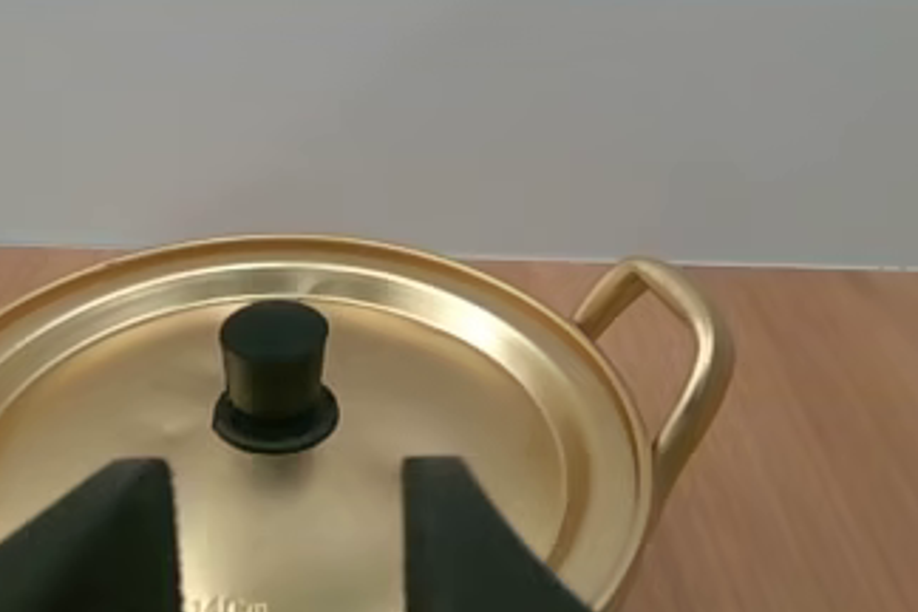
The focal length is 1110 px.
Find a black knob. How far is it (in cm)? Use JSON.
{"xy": [279, 375], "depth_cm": 22.6}
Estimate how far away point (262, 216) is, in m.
0.45
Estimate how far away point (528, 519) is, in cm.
22.9
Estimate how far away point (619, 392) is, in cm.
25.7
